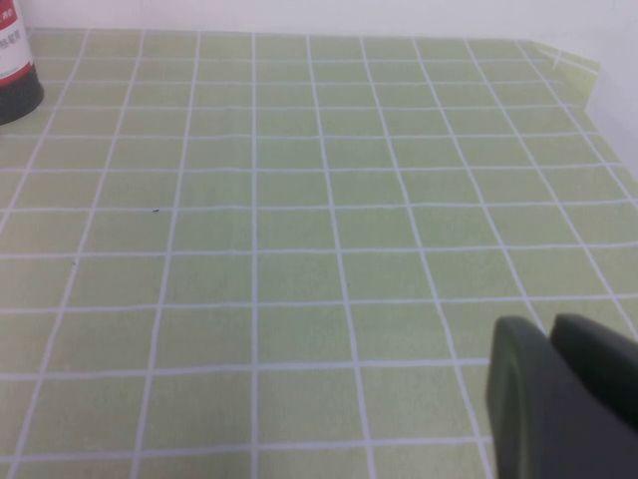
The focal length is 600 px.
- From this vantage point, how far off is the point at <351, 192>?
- ~405 mm
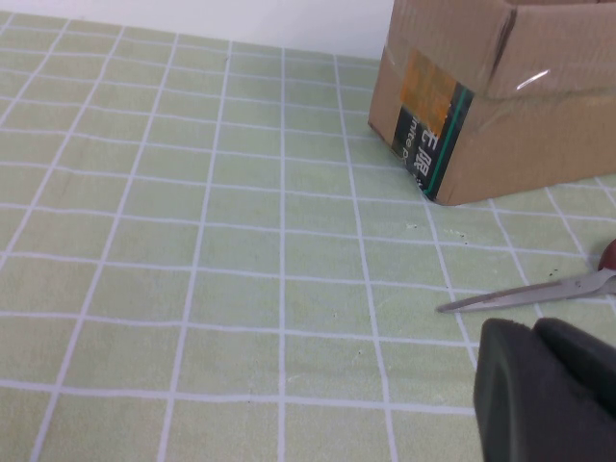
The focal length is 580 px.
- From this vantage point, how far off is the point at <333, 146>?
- ~429 mm
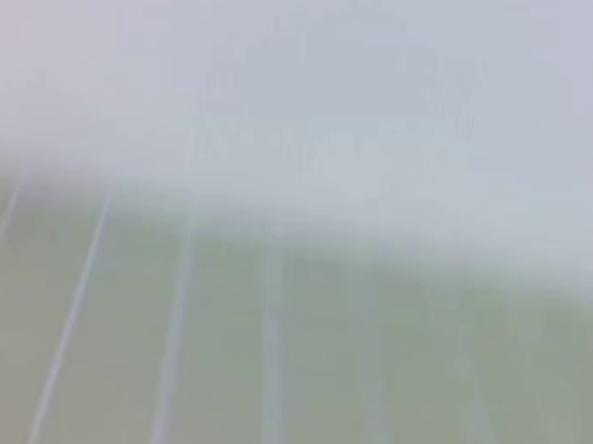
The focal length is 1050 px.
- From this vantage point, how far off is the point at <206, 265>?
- ~592 mm
